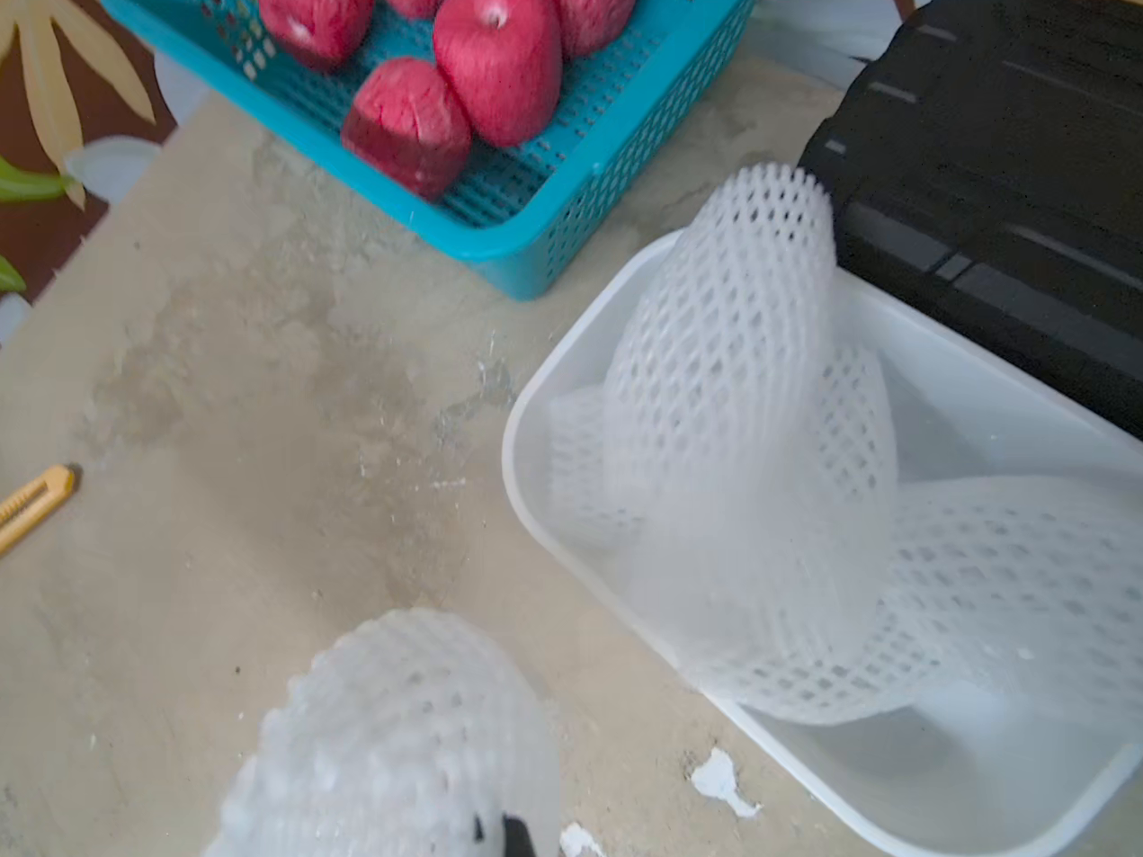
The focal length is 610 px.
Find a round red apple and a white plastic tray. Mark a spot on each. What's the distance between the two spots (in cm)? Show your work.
Round red apple: pixel (496, 24), depth ~ 32.8 cm
White plastic tray: pixel (964, 781), depth ~ 23.7 cm
Gap in the image plane ~ 38.8 cm
Depth gap = 32.8 - 23.7 = 9.1 cm
Straight-line distance = sqrt(gap in the image plane**2 + depth gap**2) = sqrt(38.8**2 + 9.1**2) = 39.9 cm
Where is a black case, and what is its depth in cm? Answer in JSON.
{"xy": [1084, 174], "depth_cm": 23.7}
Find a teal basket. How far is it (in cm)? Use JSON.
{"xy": [520, 223], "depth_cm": 25.1}
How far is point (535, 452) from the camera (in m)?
0.279
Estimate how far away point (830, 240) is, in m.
0.227
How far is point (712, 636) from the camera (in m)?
0.233
